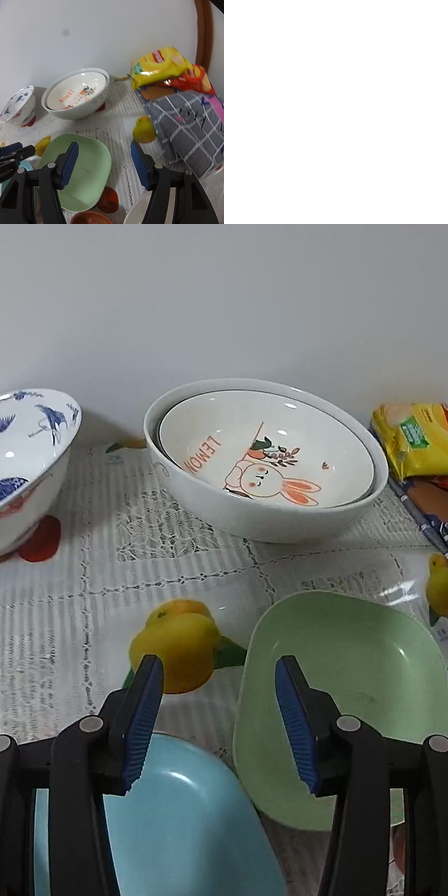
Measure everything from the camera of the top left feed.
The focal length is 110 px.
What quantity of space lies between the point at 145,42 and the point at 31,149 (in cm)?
43.6

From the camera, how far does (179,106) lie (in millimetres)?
205

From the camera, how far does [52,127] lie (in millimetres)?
270

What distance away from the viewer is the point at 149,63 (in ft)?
0.896

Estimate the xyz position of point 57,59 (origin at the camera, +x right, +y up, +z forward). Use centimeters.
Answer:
(-18.1, 18.3, 30.7)

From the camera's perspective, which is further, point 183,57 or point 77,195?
point 183,57

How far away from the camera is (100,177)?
172 mm

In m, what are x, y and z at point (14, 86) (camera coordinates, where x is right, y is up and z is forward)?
(-0.410, 0.116, 0.319)

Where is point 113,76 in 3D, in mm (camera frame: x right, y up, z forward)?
(7, 130, 390)

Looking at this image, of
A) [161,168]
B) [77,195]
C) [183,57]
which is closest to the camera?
[161,168]

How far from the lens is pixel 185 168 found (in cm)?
15.2

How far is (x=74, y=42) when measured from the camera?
11.13 inches

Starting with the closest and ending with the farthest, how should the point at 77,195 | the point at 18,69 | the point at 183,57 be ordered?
the point at 77,195
the point at 183,57
the point at 18,69

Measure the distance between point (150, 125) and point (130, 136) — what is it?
50mm

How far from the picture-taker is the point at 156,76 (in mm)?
265

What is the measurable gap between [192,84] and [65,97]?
0.396 metres

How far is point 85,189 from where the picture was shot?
0.156m

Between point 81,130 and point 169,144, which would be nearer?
point 169,144

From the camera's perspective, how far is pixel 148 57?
28.3 cm

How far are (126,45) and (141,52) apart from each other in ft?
0.203

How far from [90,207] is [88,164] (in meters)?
0.088

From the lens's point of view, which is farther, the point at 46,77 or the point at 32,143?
the point at 46,77

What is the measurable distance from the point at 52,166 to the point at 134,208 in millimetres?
104
